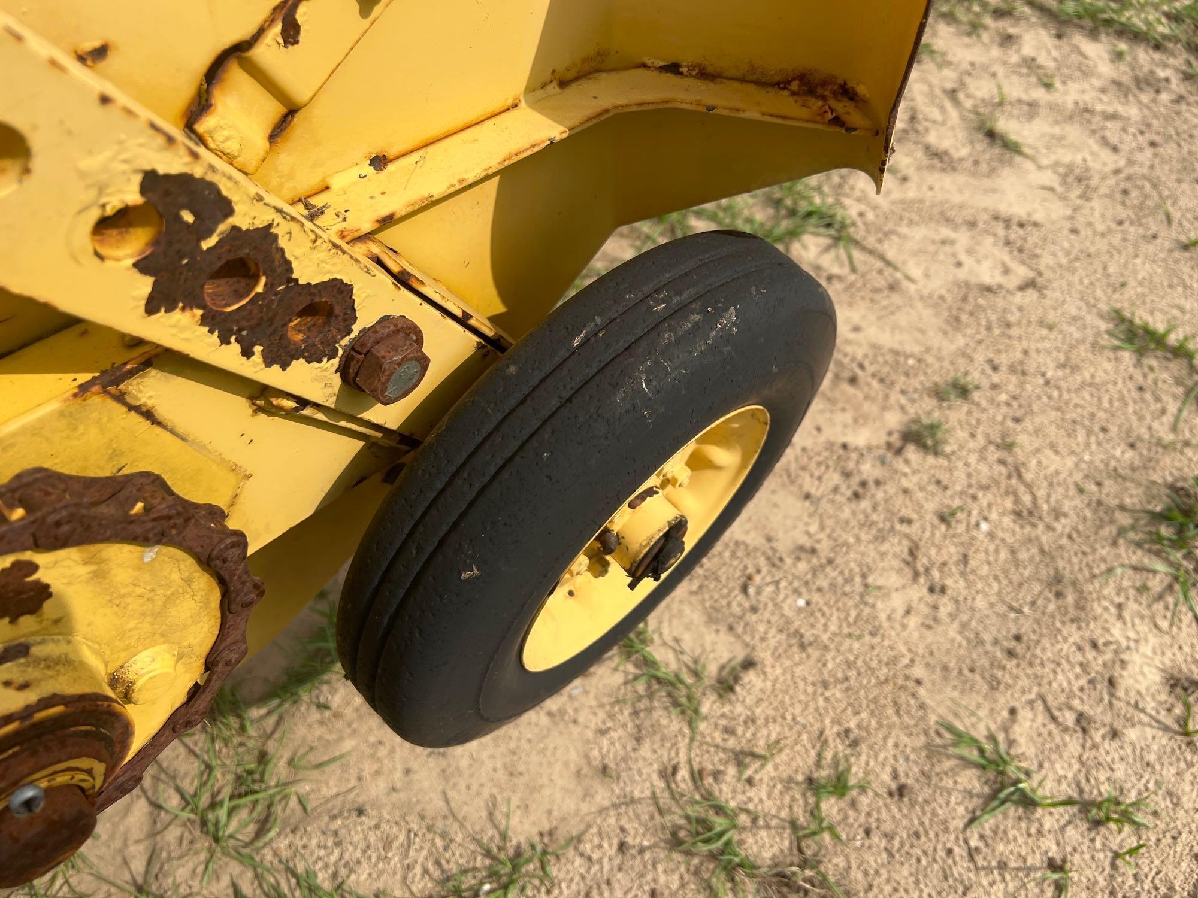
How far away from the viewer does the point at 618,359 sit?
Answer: Approximately 61.9 cm.
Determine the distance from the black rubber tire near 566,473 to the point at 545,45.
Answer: Approximately 24.8 cm.
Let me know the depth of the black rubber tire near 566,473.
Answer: Approximately 61.6 cm.
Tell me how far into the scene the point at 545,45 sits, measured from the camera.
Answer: Approximately 64.9 cm.
